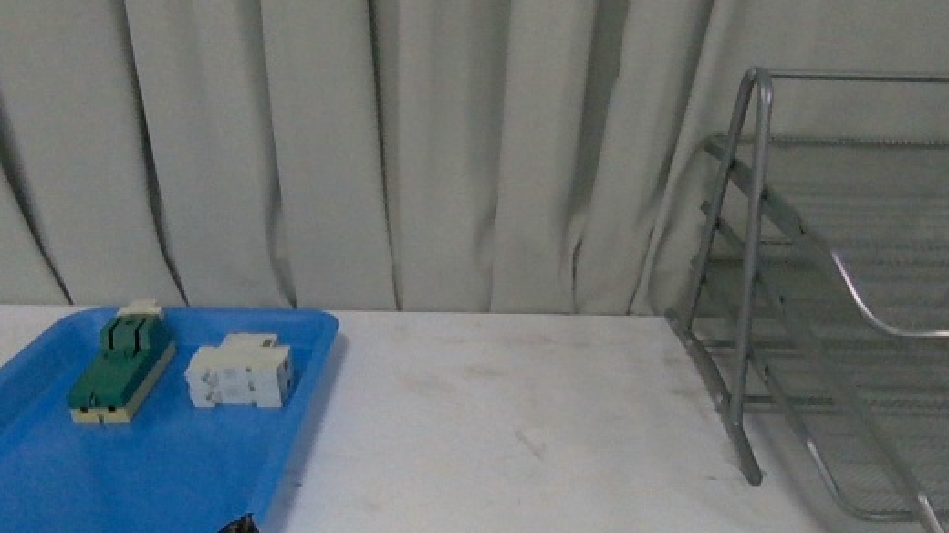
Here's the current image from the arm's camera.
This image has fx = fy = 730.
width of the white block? The real-world width of the white block is close to 8.5 cm.
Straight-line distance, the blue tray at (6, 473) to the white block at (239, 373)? The distance of the blue tray from the white block is about 17.7 cm.
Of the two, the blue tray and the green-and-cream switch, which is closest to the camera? Measured from the camera, the closer of the blue tray and the green-and-cream switch is the blue tray.
